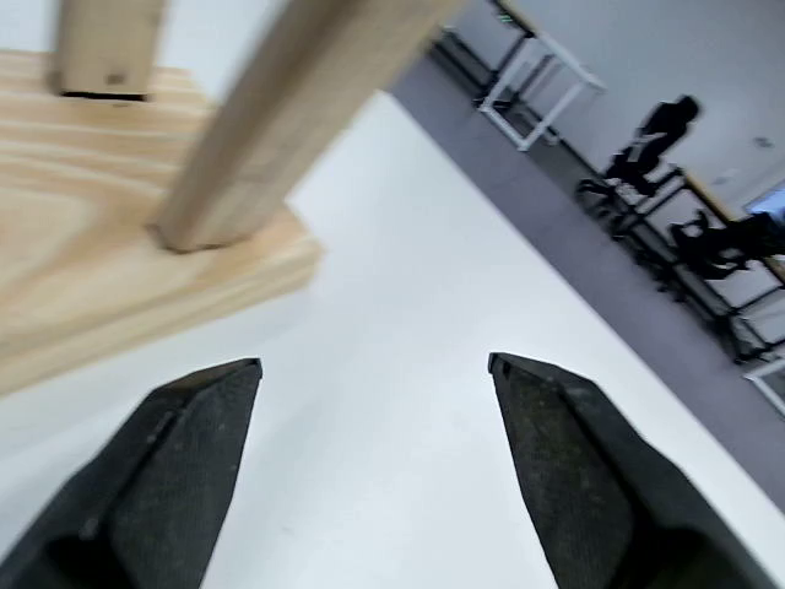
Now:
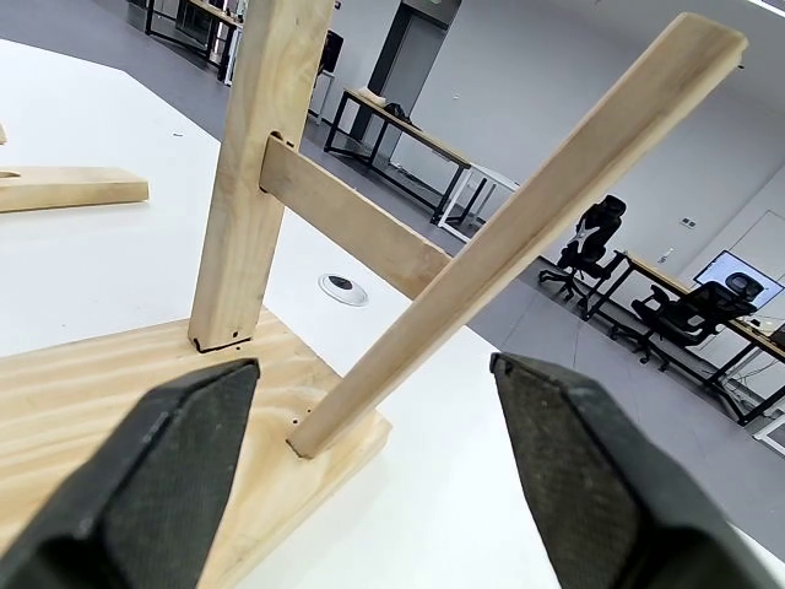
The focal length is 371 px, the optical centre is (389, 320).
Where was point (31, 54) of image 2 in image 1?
out of view
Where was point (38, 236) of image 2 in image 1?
out of view
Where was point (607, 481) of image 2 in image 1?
on the gripper
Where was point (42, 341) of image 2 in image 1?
out of view
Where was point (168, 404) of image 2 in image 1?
on the gripper
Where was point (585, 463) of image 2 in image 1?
on the gripper
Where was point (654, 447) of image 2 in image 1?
on the gripper
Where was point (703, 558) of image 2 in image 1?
on the gripper
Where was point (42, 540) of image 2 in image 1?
on the gripper
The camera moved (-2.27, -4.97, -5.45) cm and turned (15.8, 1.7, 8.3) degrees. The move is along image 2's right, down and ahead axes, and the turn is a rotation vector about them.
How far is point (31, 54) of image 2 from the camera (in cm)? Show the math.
Match in image 1: out of view, so can't triangulate
Depth ≈ 52.8 cm
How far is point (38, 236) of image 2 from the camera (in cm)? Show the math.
Match in image 1: out of view, so can't triangulate
Depth ≈ 27.4 cm
